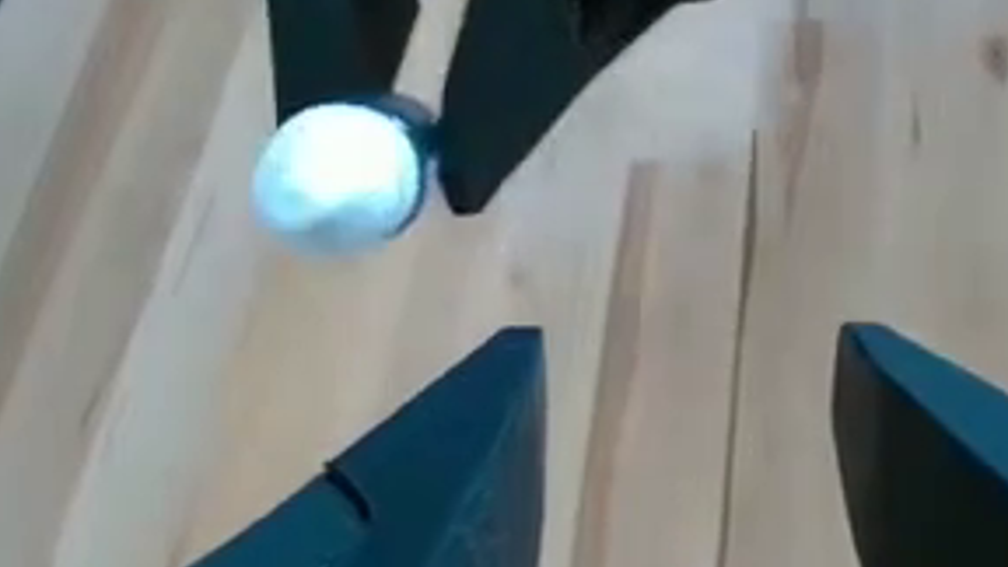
Input: Would you mind estimating how wide the cap at (337, 176) is (meters)? Digits only.
Output: 0.02
Input: How far does the camera sit from the cap at (337, 176) (meters)? Digits only.
Output: 0.12
